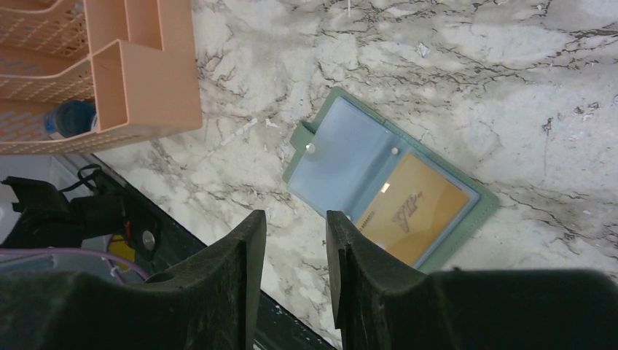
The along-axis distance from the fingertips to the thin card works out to 53 millimeters.
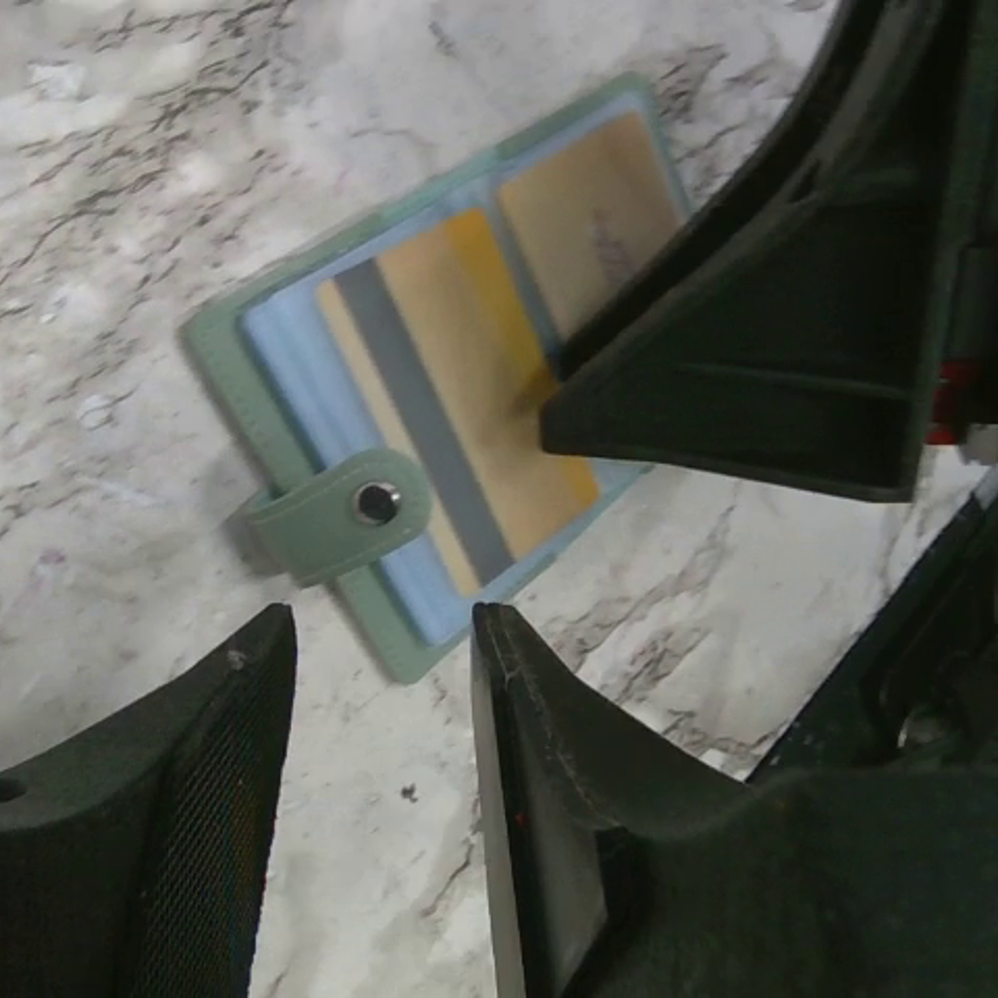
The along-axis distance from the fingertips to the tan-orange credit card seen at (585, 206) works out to 139 millimeters.
